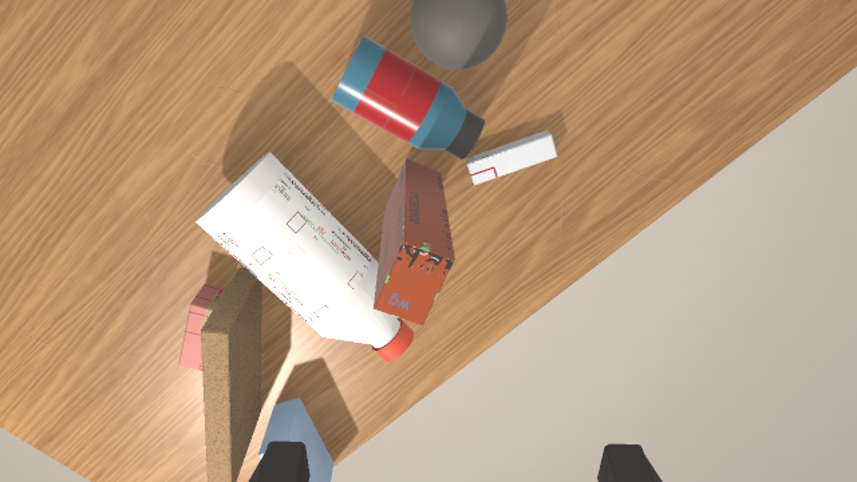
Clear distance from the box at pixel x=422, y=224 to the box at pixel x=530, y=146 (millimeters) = 19
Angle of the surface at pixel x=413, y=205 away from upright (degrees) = 0
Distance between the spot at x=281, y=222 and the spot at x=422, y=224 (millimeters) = 101
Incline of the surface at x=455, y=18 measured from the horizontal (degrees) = 8
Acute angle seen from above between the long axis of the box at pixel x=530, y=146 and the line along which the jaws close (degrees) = 20
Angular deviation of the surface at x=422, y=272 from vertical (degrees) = 90
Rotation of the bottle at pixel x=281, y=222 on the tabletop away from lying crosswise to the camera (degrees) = 50
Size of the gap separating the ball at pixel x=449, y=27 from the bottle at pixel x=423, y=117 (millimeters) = 8
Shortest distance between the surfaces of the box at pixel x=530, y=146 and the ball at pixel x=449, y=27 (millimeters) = 63
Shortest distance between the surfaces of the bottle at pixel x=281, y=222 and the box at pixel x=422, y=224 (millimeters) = 22
